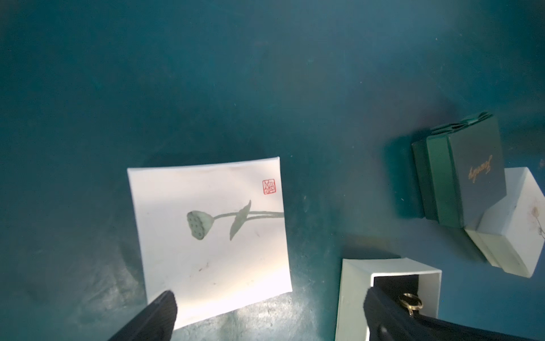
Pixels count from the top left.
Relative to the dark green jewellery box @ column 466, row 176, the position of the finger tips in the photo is lower.
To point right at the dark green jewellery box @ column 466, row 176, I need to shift 7.1 inches right and 0.5 inches up.
